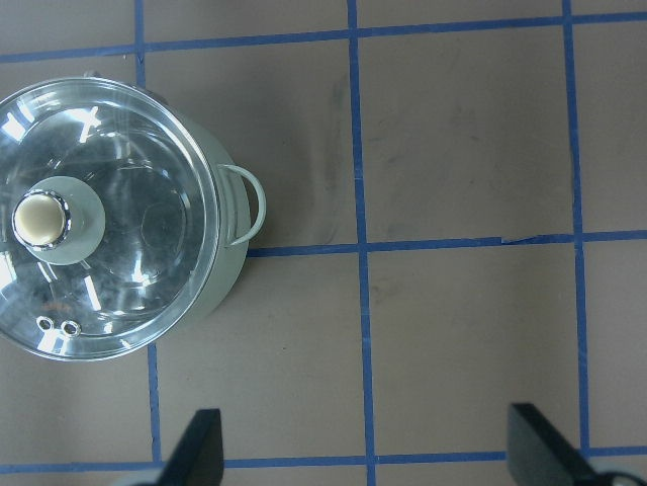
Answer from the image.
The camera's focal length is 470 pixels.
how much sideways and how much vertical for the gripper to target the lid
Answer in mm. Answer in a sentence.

Go 194 mm left and 41 mm up.

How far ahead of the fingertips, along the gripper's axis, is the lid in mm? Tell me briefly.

282 mm from the fingertips.

